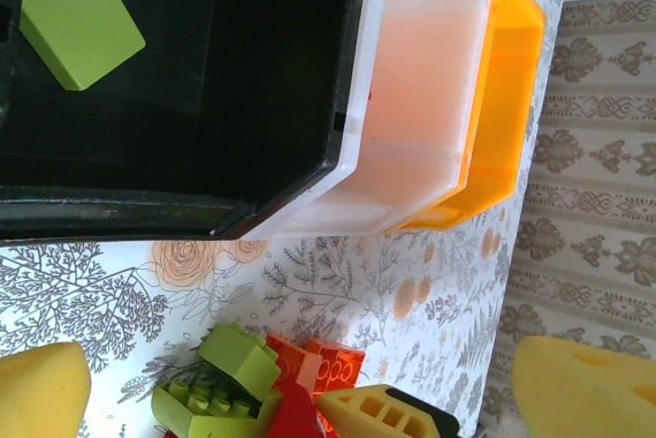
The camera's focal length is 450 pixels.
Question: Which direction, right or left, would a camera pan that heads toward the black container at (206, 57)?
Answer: Left.

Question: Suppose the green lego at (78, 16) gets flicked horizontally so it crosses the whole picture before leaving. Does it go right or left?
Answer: Right.

